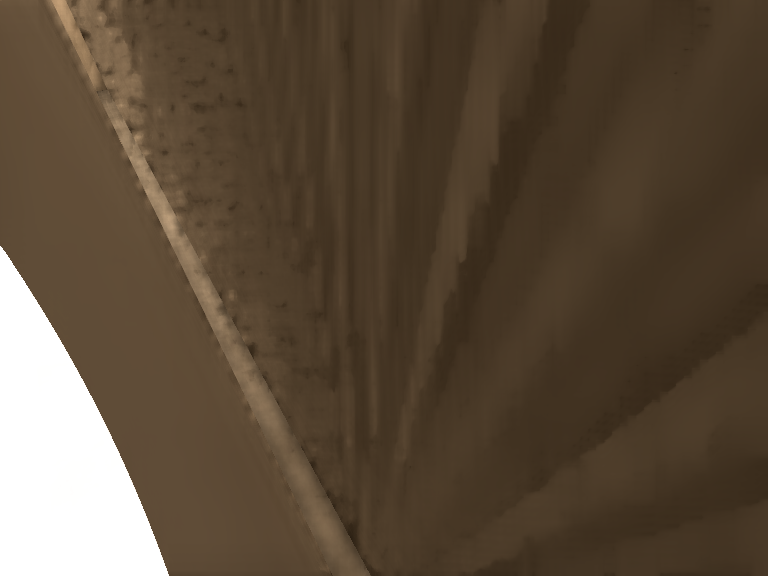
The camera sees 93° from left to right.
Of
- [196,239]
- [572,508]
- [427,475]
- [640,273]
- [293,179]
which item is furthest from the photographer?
[196,239]

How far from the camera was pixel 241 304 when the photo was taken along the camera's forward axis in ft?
3.482

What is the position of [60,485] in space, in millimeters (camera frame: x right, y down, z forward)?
(-1163, 710, 1302)

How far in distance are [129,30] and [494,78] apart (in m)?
0.874

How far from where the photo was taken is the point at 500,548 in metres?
0.236

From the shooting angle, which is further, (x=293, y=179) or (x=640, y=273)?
(x=293, y=179)

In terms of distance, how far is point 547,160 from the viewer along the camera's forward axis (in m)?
0.101

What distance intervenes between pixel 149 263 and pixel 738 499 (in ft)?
0.511

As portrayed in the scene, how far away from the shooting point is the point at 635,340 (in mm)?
102

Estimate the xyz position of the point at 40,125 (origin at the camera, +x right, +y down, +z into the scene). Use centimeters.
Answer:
(-3.1, -1.4, 3.2)

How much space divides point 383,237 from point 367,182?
0.098 ft

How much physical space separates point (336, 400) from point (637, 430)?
1.343 feet

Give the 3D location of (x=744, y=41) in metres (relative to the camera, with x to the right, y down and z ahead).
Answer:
(0.063, -0.043, 0.063)

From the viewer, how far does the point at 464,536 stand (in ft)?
0.931

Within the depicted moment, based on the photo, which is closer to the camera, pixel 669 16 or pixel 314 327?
pixel 669 16

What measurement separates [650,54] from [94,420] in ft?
6.366

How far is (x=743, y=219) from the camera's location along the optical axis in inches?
2.85

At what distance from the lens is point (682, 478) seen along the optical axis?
0.351 feet

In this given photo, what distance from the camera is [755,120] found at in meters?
0.066

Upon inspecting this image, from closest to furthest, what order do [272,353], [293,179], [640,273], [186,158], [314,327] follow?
[640,273], [293,179], [314,327], [186,158], [272,353]

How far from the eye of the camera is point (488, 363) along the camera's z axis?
0.538ft

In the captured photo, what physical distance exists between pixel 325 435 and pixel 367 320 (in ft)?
1.727

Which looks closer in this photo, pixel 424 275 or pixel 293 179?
pixel 424 275
